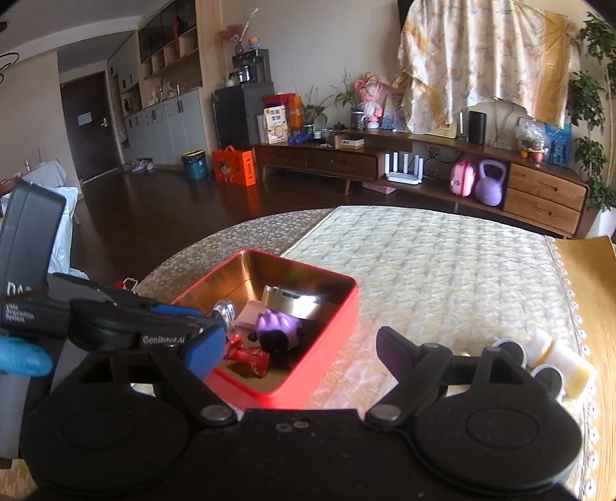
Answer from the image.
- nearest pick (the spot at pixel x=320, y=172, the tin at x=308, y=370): tin at x=308, y=370
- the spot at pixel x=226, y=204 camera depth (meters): 2.12
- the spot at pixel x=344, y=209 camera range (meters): 0.64
